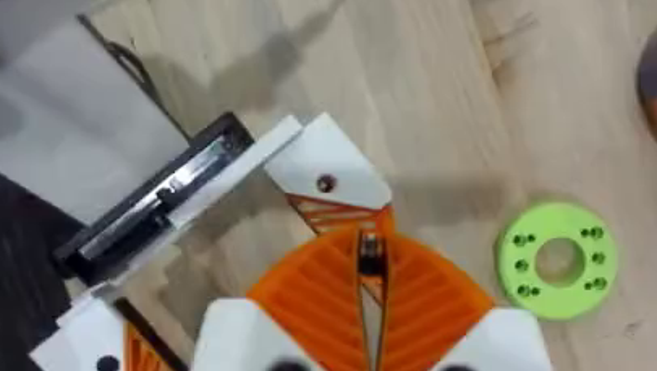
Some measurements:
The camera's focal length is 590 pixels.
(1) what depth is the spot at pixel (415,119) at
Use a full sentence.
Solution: Along the camera's viewing axis, the spot at pixel (415,119) is 45.0 centimeters out.
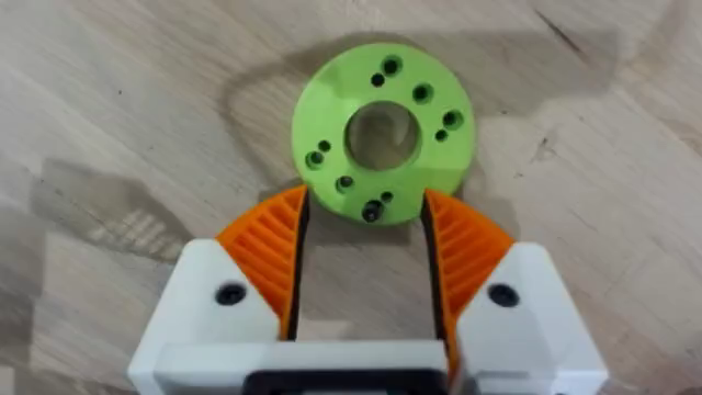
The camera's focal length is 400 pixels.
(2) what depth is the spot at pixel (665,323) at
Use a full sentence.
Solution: Along the camera's viewing axis, the spot at pixel (665,323) is 23.5 centimeters out.
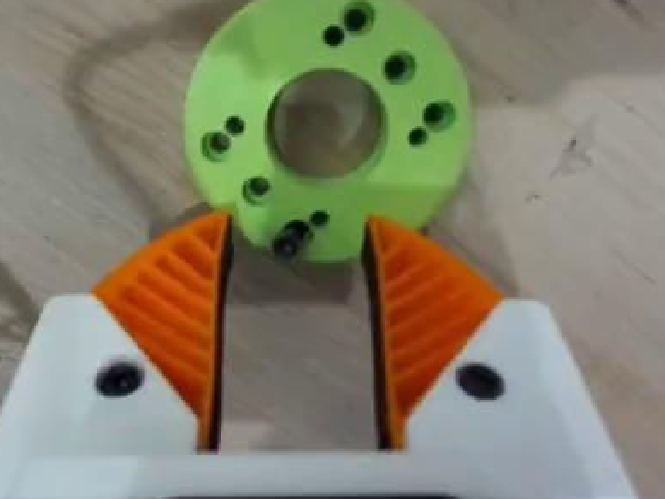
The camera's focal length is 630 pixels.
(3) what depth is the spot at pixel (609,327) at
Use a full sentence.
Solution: Along the camera's viewing axis, the spot at pixel (609,327) is 23.8 centimeters out.
